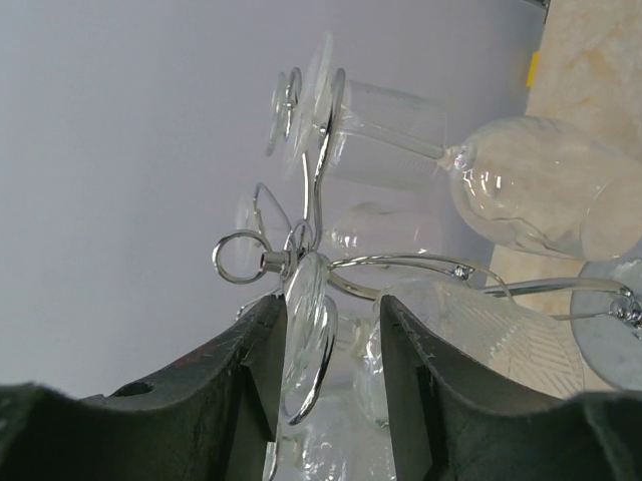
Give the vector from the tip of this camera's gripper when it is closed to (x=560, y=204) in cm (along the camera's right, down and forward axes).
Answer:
(10.7, -3.8, 4.5)

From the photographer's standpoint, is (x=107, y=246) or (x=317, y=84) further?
(x=107, y=246)

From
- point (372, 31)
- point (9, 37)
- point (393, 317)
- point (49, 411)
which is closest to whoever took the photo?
point (49, 411)

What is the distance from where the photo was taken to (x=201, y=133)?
1.716ft

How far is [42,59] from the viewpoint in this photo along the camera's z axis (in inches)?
18.53

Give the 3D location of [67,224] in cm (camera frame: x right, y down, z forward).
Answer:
(-28.4, -1.7, 49.9)

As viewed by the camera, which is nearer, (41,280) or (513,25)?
(41,280)

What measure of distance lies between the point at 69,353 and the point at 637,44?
701mm

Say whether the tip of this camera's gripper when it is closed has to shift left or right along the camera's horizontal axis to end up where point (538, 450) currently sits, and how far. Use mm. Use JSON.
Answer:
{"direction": "right", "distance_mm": 16}

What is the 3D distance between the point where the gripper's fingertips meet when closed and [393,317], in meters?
0.035

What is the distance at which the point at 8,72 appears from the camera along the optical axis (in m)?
0.464

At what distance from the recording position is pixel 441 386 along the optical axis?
73 mm

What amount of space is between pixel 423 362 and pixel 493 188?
138 mm

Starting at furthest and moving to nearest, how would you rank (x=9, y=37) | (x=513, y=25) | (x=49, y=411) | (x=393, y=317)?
(x=513, y=25) > (x=9, y=37) > (x=393, y=317) > (x=49, y=411)

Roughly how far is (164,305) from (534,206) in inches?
18.06

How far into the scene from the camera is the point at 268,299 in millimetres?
135

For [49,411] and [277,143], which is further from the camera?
[277,143]

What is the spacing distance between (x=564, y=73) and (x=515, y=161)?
40.2cm

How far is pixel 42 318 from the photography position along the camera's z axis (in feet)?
1.656

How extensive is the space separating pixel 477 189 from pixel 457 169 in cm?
1.5

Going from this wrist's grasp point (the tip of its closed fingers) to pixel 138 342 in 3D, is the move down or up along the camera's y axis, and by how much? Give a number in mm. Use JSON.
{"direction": "down", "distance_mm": 103}

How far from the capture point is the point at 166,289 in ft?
1.760

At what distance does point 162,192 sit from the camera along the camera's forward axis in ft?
1.706

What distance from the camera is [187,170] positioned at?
1.721 ft

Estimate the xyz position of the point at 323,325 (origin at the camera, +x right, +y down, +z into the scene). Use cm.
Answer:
(0.1, 3.3, 16.9)

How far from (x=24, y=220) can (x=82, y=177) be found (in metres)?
0.076

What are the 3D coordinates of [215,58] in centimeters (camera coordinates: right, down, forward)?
(-12.4, -21.4, 51.5)
